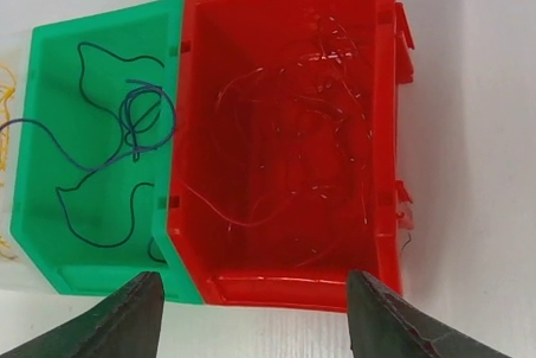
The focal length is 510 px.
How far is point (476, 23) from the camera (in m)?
0.303
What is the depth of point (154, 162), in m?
0.380
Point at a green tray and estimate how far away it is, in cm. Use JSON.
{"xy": [139, 31], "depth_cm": 32.0}
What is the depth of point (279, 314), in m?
0.329
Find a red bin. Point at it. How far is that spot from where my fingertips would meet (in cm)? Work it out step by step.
Where the fingertips would meet: pixel (251, 280), depth ≈ 15.0 cm
Red bin: pixel (295, 61), depth ≈ 33.1 cm
Forward = object depth - fingertip depth = 33.1 - 15.0 = 18.1 cm
Right of the fingertips ≈ 2.7 cm
Down from the fingertips ≈ -12.1 cm
Distance = √(forward² + right² + down²) = √(18.1² + 2.7² + (-12.1)²) = 21.9 cm
